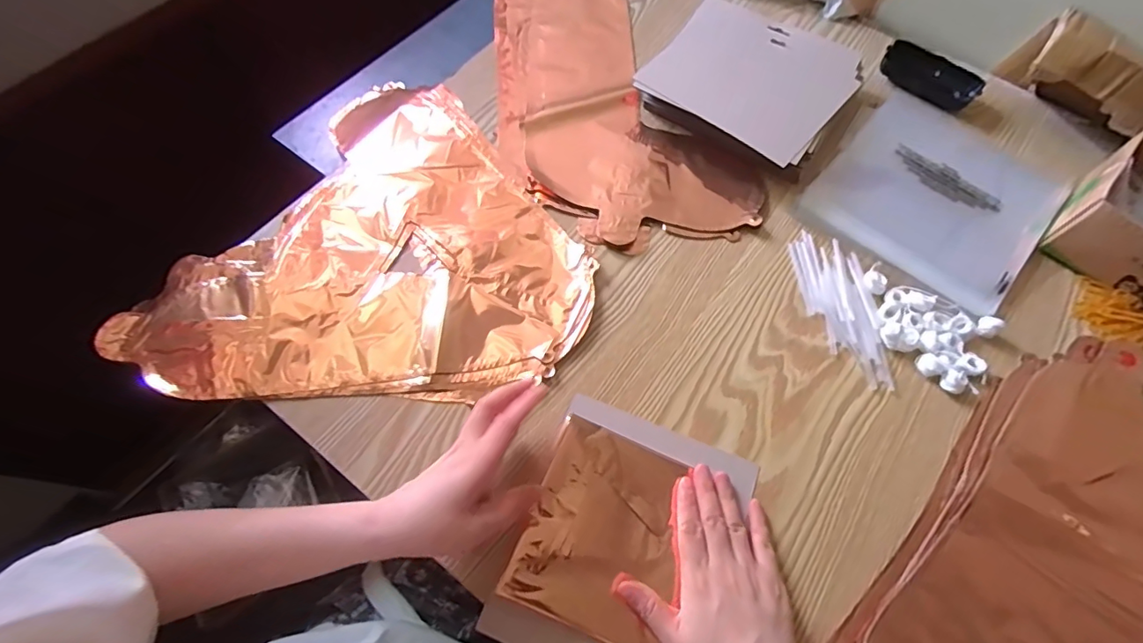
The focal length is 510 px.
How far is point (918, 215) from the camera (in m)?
0.525
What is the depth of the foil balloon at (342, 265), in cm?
49.0
